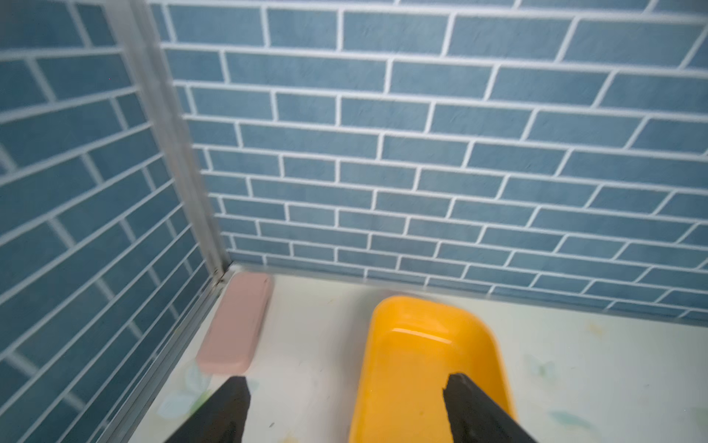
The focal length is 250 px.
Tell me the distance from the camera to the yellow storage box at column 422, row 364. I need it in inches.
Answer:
14.1 inches
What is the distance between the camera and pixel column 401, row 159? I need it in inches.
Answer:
14.5 inches
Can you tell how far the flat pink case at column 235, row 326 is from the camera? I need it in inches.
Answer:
14.5 inches
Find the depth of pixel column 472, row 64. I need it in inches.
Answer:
11.6 inches
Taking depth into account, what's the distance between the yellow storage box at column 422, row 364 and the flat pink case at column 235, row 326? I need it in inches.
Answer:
11.0 inches
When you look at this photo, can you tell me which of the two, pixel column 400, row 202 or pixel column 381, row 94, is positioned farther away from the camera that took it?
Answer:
Pixel column 400, row 202
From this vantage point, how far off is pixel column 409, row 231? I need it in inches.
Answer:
17.1 inches
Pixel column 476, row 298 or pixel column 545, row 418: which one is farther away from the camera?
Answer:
Pixel column 476, row 298
